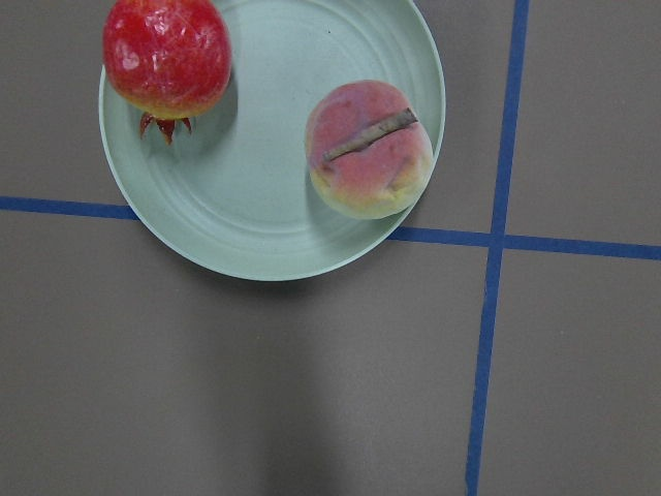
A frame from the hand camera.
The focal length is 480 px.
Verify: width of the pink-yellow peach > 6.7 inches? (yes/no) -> No
